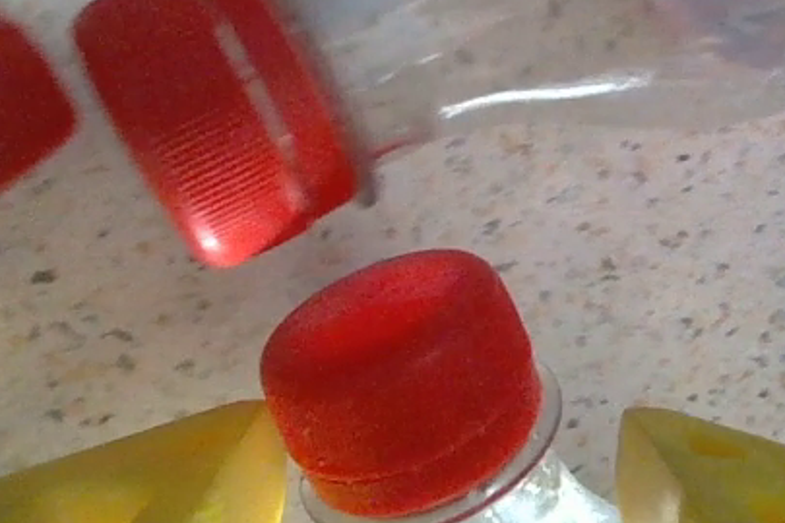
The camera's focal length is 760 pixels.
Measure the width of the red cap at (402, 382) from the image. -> 3.2 centimetres.
